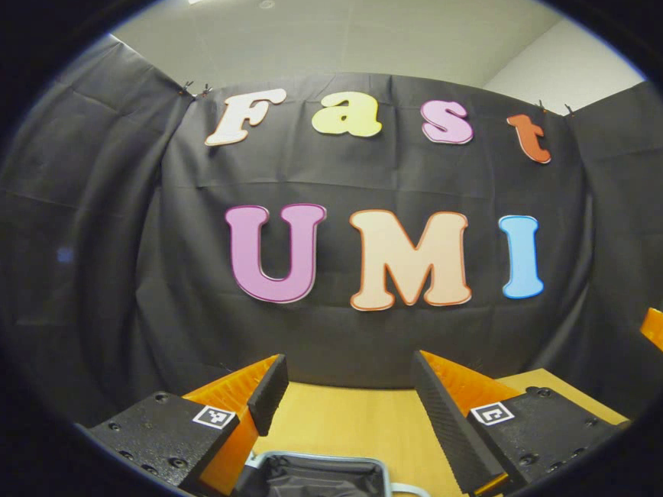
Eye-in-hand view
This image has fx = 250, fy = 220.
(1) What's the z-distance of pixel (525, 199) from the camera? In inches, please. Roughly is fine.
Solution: 23
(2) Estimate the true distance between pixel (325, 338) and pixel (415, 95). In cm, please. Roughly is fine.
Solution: 96
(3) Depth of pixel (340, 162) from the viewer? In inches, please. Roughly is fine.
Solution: 26
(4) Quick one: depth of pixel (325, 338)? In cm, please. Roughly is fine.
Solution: 65
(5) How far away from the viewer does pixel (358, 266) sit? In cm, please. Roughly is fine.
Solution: 64
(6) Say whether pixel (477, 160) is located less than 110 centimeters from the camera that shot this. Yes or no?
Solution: yes
